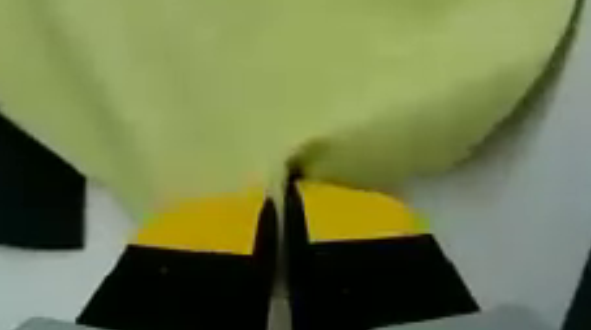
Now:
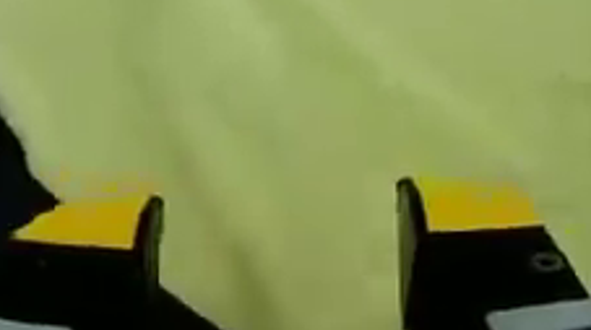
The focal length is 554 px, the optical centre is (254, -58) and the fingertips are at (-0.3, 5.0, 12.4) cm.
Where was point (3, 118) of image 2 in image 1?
out of view
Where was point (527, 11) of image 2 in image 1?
out of view
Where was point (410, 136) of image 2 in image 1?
out of view
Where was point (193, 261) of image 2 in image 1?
[46, 93]
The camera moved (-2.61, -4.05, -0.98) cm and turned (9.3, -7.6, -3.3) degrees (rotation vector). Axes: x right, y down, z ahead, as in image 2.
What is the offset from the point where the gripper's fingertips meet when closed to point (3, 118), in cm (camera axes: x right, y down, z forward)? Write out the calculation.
Same point in image 1: out of view, so can't triangulate
Estimated depth ≈ 19.8 cm
Right of the camera ≈ -10.1 cm
Down from the camera ≈ 7.1 cm
Offset = (right, down, depth) - fingertips = (-10.1, 7.1, 19.8) - (-0.3, 5.0, 12.4) = (-9.8, 2.1, 7.4) cm
Between the fingers? no
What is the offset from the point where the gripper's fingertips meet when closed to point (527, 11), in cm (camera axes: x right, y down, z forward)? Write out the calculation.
Same point in image 1: out of view, so can't triangulate
Estimated depth ≈ 21.1 cm
Right of the camera ≈ 11.4 cm
Down from the camera ≈ 2.9 cm
Offset = (right, down, depth) - fingertips = (11.4, 2.9, 21.1) - (-0.3, 5.0, 12.4) = (11.7, -2.1, 8.7) cm
Between the fingers? no
